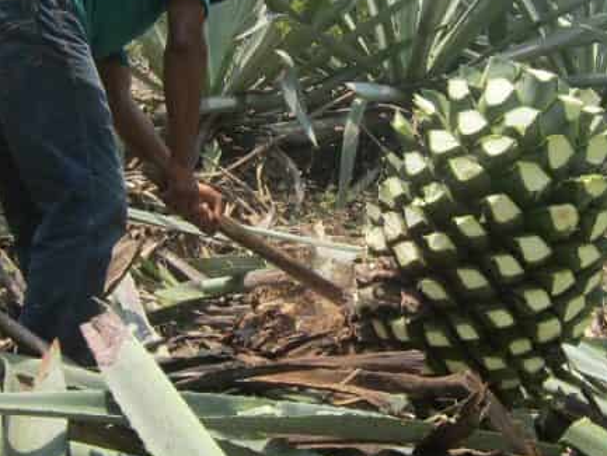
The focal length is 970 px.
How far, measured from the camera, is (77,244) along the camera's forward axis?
7.19 feet

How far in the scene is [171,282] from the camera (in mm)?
2713

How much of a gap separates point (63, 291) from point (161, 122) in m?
1.91

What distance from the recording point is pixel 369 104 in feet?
13.2

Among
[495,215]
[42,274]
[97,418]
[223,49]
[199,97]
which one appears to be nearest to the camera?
[97,418]

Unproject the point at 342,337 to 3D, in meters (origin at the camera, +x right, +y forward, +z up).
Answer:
(0.09, 2.15, -0.24)

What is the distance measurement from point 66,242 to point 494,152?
0.97 m

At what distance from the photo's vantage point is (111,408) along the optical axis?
1.53 m

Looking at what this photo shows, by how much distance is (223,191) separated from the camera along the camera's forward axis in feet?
11.6

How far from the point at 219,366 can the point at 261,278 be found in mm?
481

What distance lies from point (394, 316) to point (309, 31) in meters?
1.75

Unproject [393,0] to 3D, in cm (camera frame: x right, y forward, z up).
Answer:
(38, 402, 96)

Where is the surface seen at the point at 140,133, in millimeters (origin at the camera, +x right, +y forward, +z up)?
(-455, 2762, 267)

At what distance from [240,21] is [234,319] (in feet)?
5.13

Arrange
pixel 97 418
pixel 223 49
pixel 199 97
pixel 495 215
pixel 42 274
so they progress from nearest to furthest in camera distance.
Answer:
pixel 97 418, pixel 495 215, pixel 42 274, pixel 199 97, pixel 223 49

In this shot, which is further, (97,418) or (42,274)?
(42,274)

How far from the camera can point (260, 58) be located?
3717 mm

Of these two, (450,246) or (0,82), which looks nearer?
(450,246)

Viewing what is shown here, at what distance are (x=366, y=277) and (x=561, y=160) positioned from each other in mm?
484

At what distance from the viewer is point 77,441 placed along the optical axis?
1597mm

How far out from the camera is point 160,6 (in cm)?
267

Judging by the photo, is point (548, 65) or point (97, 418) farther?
point (548, 65)

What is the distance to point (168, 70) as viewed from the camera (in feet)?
8.47
